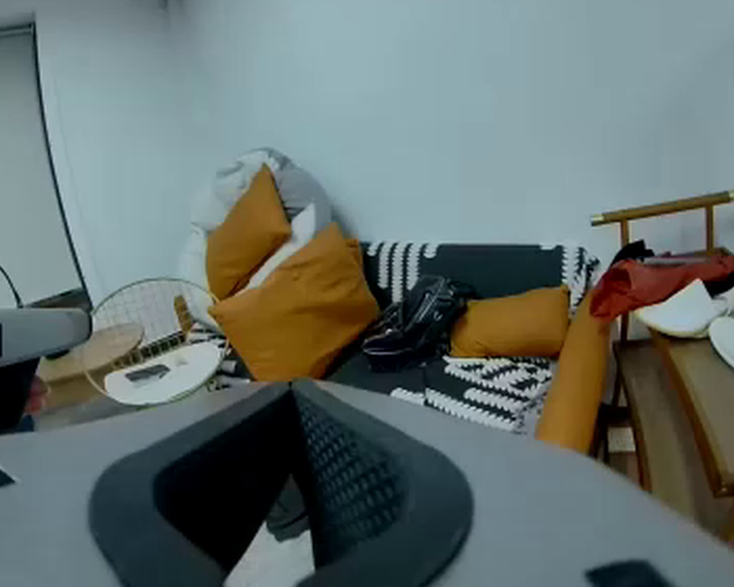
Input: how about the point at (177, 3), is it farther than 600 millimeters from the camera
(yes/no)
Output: Yes
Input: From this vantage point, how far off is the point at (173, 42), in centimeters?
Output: 151.3 centimeters
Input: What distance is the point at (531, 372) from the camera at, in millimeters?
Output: 841 millimeters
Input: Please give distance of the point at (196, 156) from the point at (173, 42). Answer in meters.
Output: 0.904 meters
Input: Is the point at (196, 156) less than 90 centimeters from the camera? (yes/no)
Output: No
